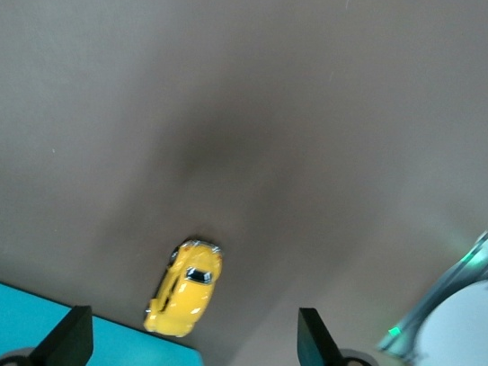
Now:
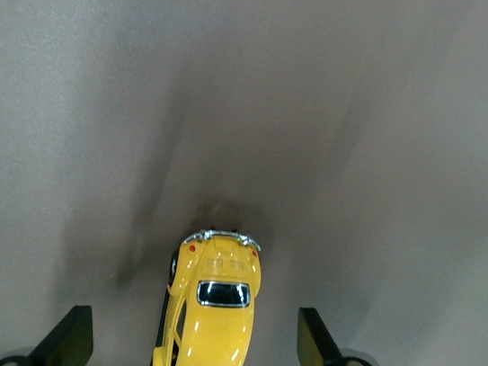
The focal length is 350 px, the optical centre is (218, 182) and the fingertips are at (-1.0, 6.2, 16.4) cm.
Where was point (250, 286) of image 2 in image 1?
[213, 274]
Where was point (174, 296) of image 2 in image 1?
[171, 272]
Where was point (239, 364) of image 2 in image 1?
[199, 316]
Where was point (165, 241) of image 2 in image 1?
[171, 241]
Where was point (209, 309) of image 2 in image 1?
[189, 282]
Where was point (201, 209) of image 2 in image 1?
[195, 228]
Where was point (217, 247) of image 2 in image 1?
[200, 251]
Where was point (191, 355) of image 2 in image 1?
[175, 306]
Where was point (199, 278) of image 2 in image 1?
[187, 265]
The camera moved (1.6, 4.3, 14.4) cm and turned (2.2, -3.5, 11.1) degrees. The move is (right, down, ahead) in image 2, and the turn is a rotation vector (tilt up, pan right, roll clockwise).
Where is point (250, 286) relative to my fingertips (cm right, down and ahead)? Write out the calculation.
Match in image 1: (213, 274)
Lens distortion: small
Corrected for the turn = (213, 274) rotated by (-2.2, 3.5, -11.1) degrees = (254, 286)
Disparity in x = 254 - 250 = 4 px, too small to triangulate
Depth ~ 16.1 cm
Right of the camera = (x - centre x) * depth / focal length = (250 - 218) * 16.1 / 350 = 1.5 cm
Down from the camera = (y - centre y) * depth / focal length = (286 - 182) * 16.1 / 350 = 4.8 cm
Offset = (right, down, depth) - fingertips = (1.5, 4.8, 16.1) - (-1.0, 6.2, 16.4) = (2.5, -1.4, -0.3) cm
If I closed now, would that point be between the fingertips? maybe
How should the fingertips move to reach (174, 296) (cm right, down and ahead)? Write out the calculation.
Match in image 1: (171, 272)
Lens distortion: small
Corrected for the turn = (171, 272) rotated by (-2.2, 3.5, -11.1) degrees = (212, 291)
Disparity in x = 212 - 174 = 38 px
Pixels from centre = 212 - 218 = -6 px
Depth = (focal length * move right - pixels from centre * move ahead) / disparity = (350 * 1.6 - (-6) * 14.4) / 38 = (560 - (-86.4)) / 38 = 646.4 / 38 = 17.0 cm
Right of the camera = (x - centre x) * depth / focal length = (174 - 218) * 17.0 / 350 = -2.1 cm
Down from the camera = (y - centre y) * depth / focal length = (296 - 182) * 17.0 / 350 = 5.5 cm
Offset = (right, down, depth) - fingertips = (-2.1, 5.5, 17.0) - (-1.0, 6.2, 16.4) = (-1.1, -0.7, 0.6) cm
If I closed now, would that point be between the fingertips? maybe
